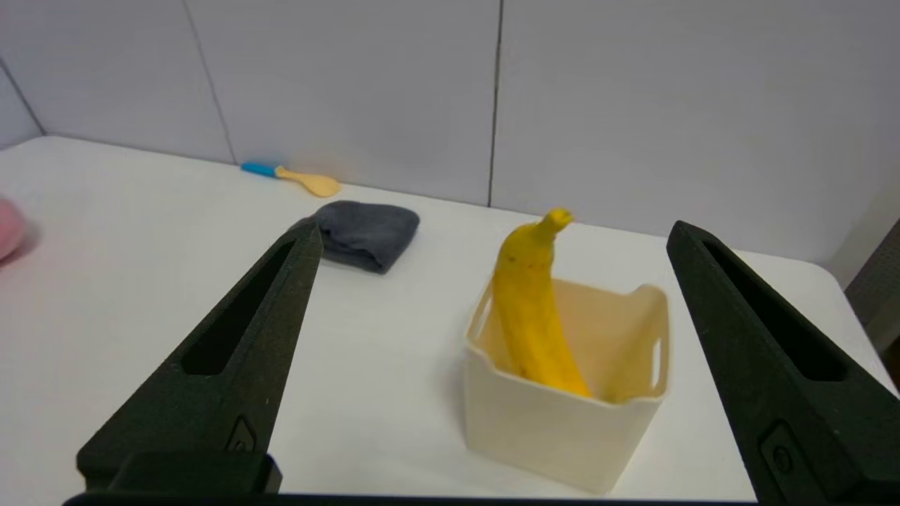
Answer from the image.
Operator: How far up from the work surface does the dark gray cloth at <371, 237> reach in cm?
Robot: Roughly 4.9 centimeters.
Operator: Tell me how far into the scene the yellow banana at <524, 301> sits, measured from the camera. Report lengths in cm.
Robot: Roughly 31.2 centimeters.
